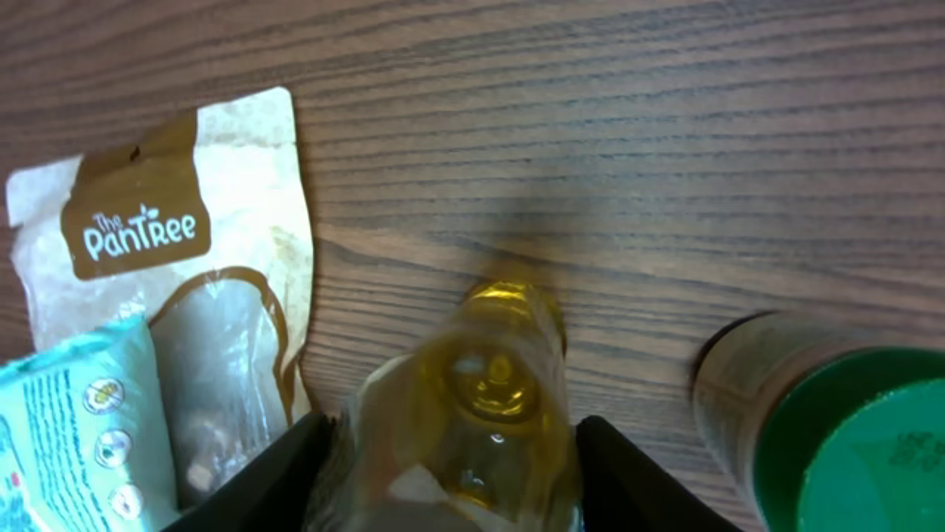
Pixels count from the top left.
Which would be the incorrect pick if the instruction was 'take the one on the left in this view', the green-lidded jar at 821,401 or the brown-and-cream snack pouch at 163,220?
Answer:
the green-lidded jar
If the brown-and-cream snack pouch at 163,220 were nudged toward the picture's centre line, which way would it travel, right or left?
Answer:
right
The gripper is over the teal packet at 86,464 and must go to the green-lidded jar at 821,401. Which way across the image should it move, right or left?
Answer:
right
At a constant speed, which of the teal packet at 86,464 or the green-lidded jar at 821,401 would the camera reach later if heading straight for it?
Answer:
the teal packet
